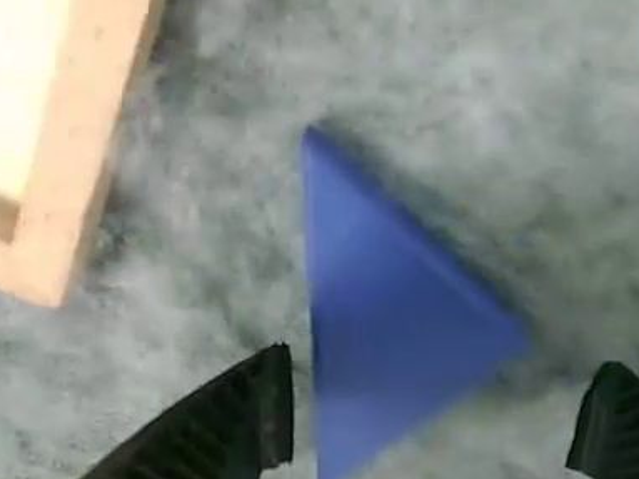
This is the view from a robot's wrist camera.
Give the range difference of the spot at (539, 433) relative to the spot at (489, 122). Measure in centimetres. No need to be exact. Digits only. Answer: 3
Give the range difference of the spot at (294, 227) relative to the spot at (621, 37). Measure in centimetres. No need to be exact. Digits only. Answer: 2
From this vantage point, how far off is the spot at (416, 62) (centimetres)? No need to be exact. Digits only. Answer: 11
